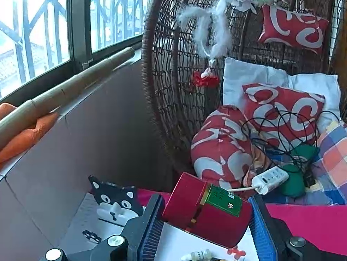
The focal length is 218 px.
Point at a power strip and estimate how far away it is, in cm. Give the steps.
Pixel: (270, 180)
Edge pixels: (254, 175), (264, 195)
Apparent span = sqrt((264 - 254)**2 + (195 - 175)**2) = 22 px
Physical span ~ 5.8 cm
Distance from the camera = focal length * physical span / apparent span = 218 * 5.8 / 22 = 57.5 cm
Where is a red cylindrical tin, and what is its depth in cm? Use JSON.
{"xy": [208, 211], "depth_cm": 9.8}
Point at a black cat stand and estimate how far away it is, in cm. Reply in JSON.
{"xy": [116, 196], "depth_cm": 42.1}
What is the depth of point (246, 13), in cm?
79.1
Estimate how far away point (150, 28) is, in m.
0.395
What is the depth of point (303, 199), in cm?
61.5
